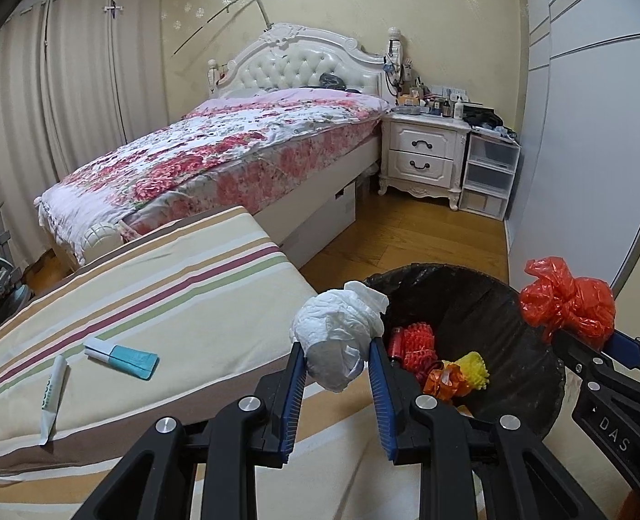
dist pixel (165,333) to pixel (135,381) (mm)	52
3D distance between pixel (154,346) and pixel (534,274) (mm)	294
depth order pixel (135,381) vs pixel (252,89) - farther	pixel (252,89)
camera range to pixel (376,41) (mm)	1566
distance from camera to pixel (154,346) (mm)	197
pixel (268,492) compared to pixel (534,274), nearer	pixel (268,492)
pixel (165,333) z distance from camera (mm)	209
